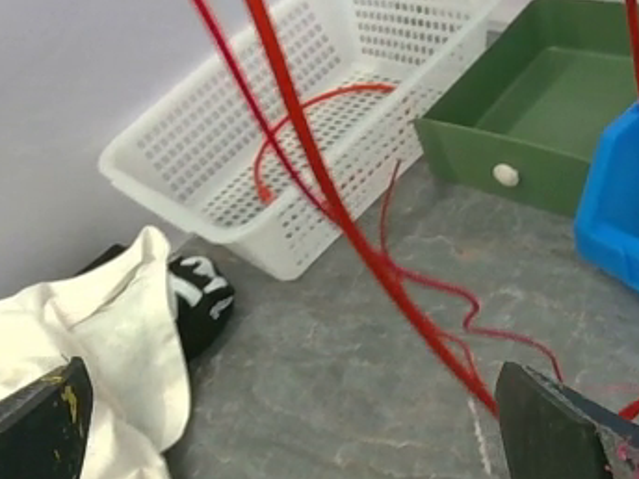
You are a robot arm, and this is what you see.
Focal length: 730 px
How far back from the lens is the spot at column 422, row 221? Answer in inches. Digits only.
25.0
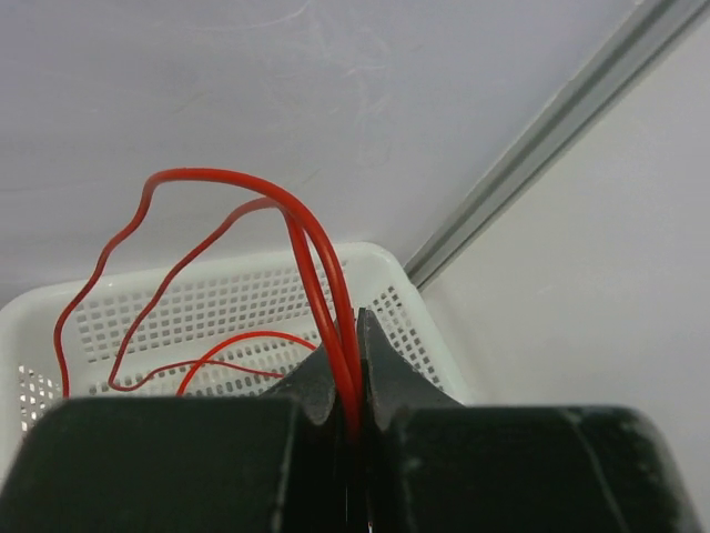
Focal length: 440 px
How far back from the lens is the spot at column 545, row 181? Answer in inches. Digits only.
16.1
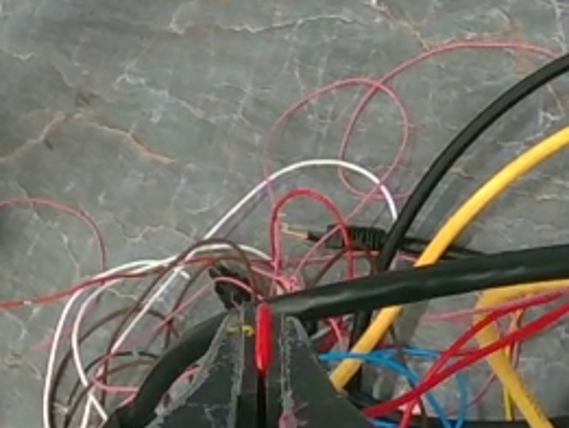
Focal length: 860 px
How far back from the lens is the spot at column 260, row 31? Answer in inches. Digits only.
16.4
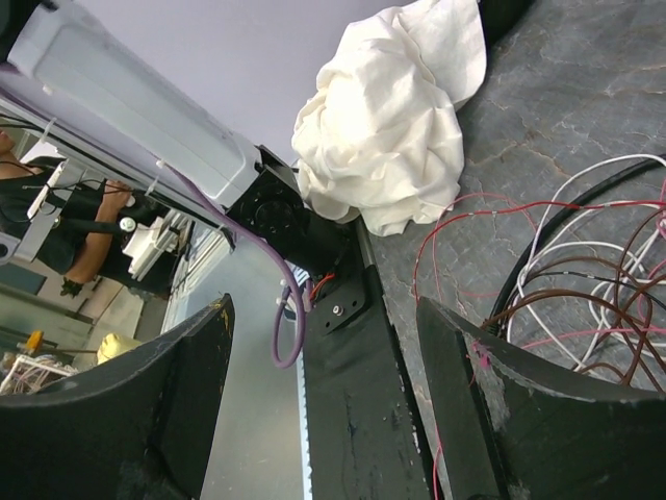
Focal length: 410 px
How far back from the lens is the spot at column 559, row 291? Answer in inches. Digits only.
10.0
